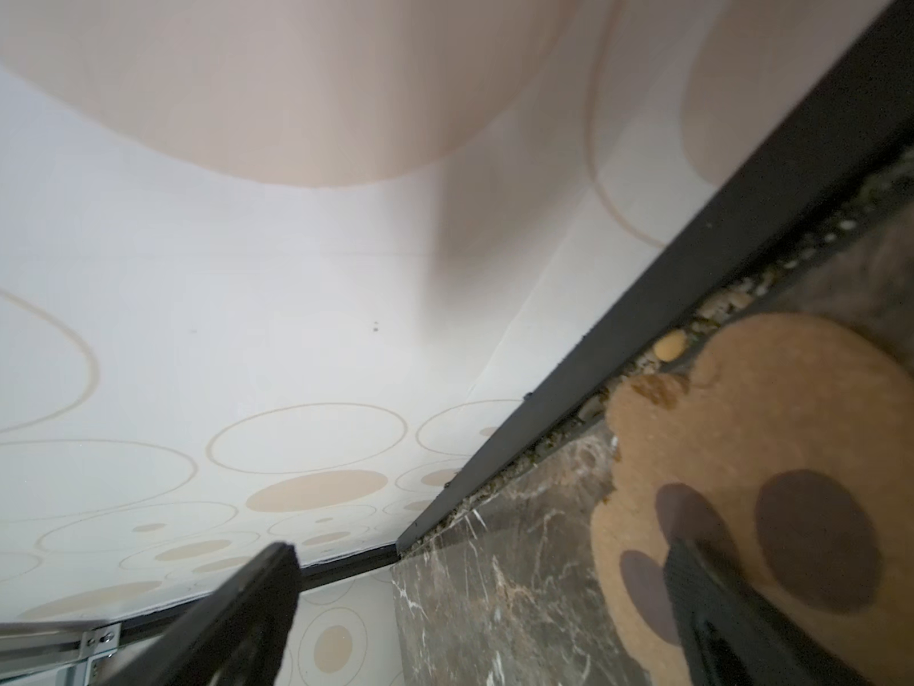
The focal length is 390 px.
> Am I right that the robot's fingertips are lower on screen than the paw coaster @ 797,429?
Yes
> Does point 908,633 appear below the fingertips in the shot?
Yes
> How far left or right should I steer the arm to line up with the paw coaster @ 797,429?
Right 0.06 m
